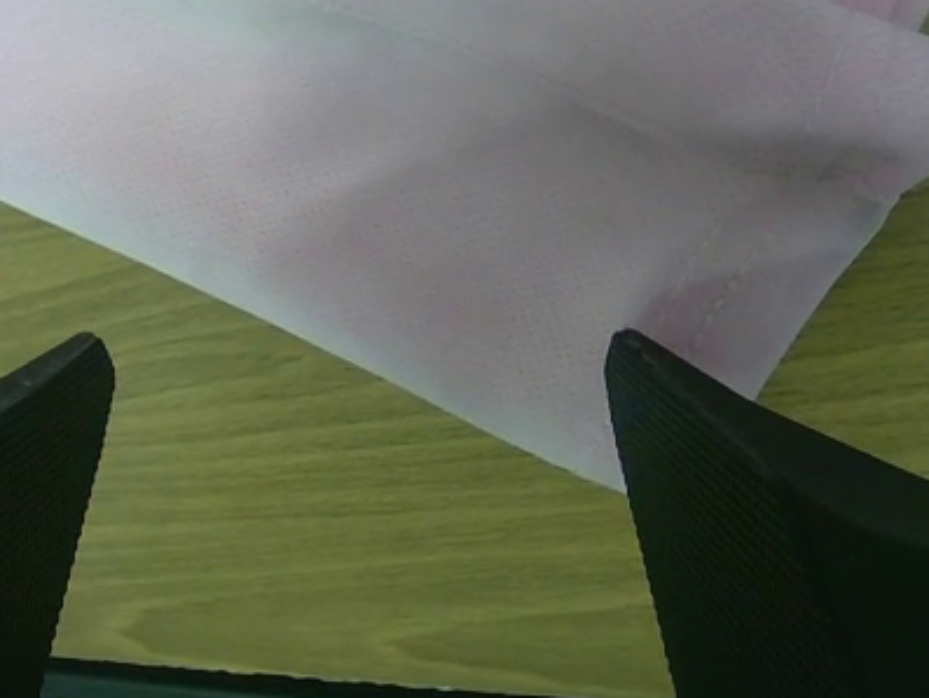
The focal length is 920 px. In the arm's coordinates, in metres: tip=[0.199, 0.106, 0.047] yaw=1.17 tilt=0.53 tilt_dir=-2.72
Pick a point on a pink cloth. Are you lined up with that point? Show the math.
Pink cloth: at (455, 15)
Where the gripper would land: (420, 262)
Gap right in the picture: about 0.006 m
Gap up in the picture: about 0.048 m
Picture right, in the arm's axes = (cos(yaw), sin(yaw)) = (cos(1.17), sin(1.17)) = (0.390, 0.921)
Picture up, in the arm's axes = (-sin(yaw), cos(yaw)) = (-0.921, 0.390)
Move = gap right * picture right + gap up * picture up = 0.006 * (0.390, 0.921) + 0.048 * (-0.921, 0.390) = (-0.042, 0.024) m
New position = tip + move = (0.199, 0.106) + (-0.042, 0.024) = (0.157, 0.130) m
Length of the move = sqrt((-0.042)^2 + 0.024^2) = 0.048 m
Lined up (within 0.02 m)? 0.048 >= 0.02, so no
